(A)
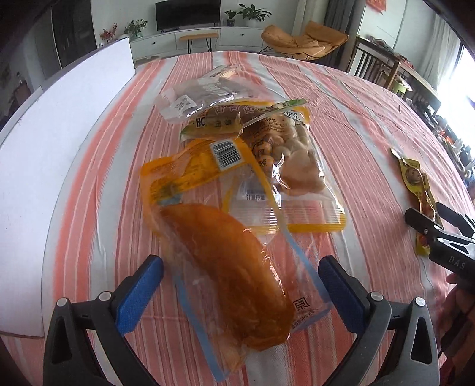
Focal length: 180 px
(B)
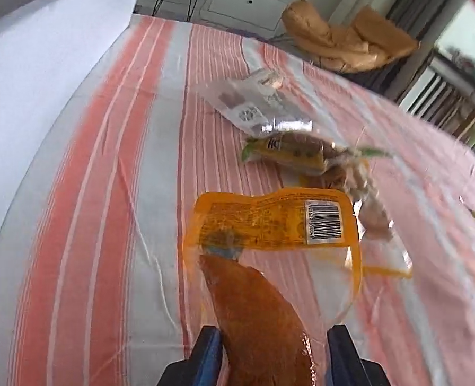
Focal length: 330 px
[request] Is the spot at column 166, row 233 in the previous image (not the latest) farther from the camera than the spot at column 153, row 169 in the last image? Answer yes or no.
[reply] No.
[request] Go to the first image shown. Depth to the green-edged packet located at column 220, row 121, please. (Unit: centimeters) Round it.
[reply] 14
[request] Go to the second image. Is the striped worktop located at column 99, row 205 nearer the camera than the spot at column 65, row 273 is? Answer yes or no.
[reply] No.
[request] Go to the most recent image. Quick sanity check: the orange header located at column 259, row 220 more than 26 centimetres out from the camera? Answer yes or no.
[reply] No.
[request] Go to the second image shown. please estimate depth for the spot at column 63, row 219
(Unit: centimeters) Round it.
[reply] 16
